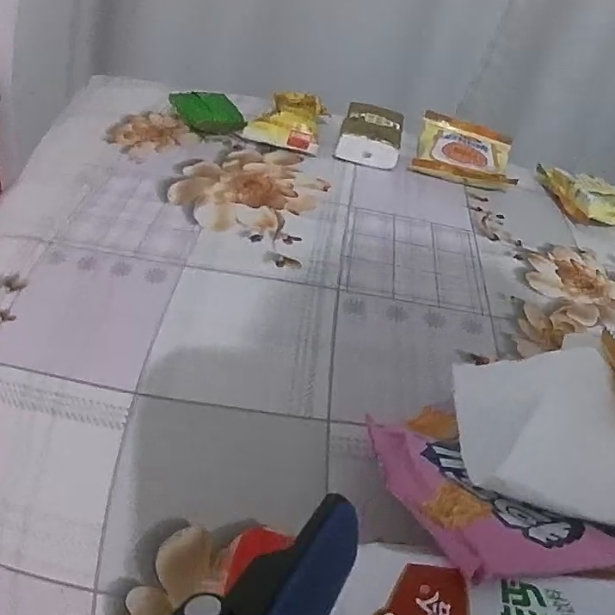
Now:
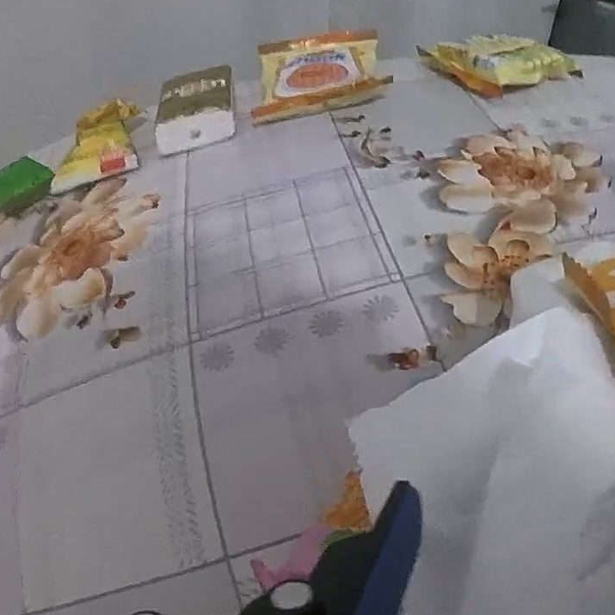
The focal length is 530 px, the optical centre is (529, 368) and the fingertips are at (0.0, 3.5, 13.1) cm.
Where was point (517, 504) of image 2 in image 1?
[549, 424]
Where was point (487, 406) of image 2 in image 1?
[539, 381]
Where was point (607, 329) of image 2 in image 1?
out of view
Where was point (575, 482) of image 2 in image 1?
[581, 426]
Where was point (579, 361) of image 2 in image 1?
[597, 379]
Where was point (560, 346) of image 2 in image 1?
[588, 367]
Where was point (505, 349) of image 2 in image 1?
[555, 359]
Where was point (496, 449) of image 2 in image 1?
[540, 400]
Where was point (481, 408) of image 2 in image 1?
[535, 380]
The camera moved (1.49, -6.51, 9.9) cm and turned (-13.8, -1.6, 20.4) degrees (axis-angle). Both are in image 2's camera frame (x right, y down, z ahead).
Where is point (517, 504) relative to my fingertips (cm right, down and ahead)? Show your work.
In image 1: (549, 424)
Lens distortion: small
Corrected for the turn = (549, 424) rotated by (13.8, 1.6, -20.4) degrees = (559, 285)
Shift in y = 285 - 504 = -219 px
Pixels from centre = 285 - 368 = -83 px
Depth = (focal length * move down - pixels from centre * move ahead) / shift = (530 * (-6.51) - (-83) * 9.9) / (-219) = (-3450.3 - (-821.7)) / (-219) = -2628.6 / (-219) = 12.0 cm
Right of the camera = (x - centre x) * depth / focal length = (517 - 529) * 12.0 / 530 = -0.3 cm
Down from the camera = (y - centre y) * depth / focal length = (504 - 368) * 12.0 / 530 = 3.1 cm
From the fingertips = (right, down, depth) - fingertips = (-0.3, 3.1, 12.0) - (0.0, 3.5, 13.1) = (-0.3, -0.4, -1.1) cm
Would the fingertips close on that exact spot? yes
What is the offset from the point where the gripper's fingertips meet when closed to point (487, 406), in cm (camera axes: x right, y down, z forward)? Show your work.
In image 1: (539, 381)
Lens distortion: small
Corrected for the turn = (539, 381) rotated by (13.8, 1.6, -20.4) degrees = (535, 247)
Shift in y = 247 - 406 = -159 px
Pixels from centre = 247 - 368 = -121 px
Depth = (focal length * move down - pixels from centre * move ahead) / shift = (530 * (-6.51) - (-121) * 9.9) / (-159) = (-3450.3 - (-1197.9)) / (-159) = -2252.4 / (-159) = 14.2 cm
Right of the camera = (x - centre x) * depth / focal length = (487 - 529) * 14.2 / 530 = -1.1 cm
Down from the camera = (y - centre y) * depth / focal length = (406 - 368) * 14.2 / 530 = 1.0 cm
From the fingertips = (right, down, depth) - fingertips = (-1.1, 1.0, 14.2) - (0.0, 3.5, 13.1) = (-1.1, -2.5, 1.1) cm
Would the fingertips close on that exact spot? no
